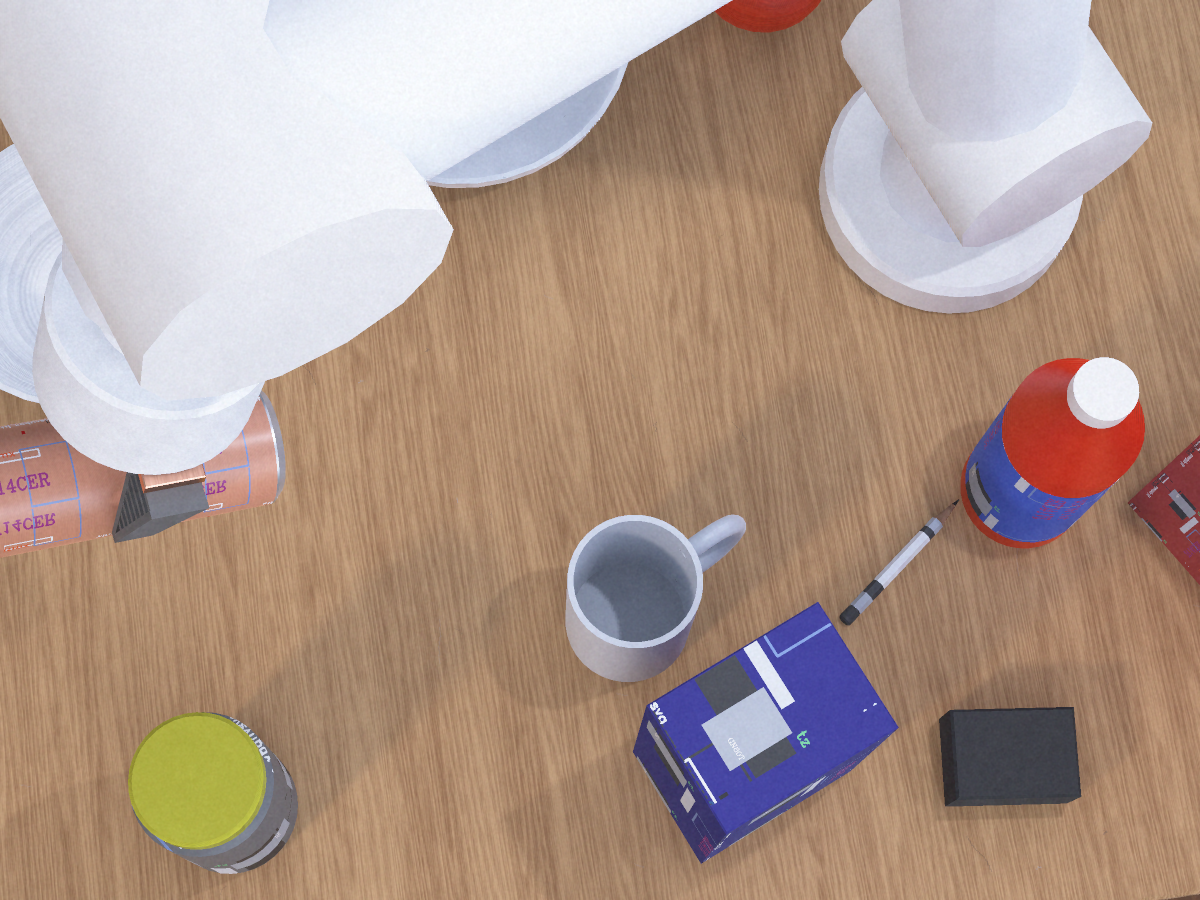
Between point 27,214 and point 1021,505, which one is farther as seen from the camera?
point 27,214

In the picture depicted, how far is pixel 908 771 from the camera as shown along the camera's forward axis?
1142 millimetres

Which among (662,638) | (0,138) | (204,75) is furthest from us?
(0,138)

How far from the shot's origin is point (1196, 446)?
3.483 ft

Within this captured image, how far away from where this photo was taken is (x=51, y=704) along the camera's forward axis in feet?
3.74

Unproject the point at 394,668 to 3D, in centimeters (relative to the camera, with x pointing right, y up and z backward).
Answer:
(-10.7, -11.3, -114.9)

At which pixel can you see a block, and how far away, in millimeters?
(1009, 756), 1110 millimeters

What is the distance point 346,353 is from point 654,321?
167 millimetres

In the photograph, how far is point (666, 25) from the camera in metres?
0.68

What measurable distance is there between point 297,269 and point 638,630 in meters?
0.53

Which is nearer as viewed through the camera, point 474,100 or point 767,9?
point 474,100

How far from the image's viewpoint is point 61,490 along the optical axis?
2.940 ft

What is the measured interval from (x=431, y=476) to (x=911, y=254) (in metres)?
0.28

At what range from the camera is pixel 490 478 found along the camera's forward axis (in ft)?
3.86

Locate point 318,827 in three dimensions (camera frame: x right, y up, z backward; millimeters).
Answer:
(-143, -192, -1127)

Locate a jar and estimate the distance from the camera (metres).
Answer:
(212, 792), 1.002 metres

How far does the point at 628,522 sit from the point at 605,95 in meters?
0.26

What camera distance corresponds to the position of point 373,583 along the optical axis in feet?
3.81

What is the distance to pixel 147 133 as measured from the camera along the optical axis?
25.21 inches
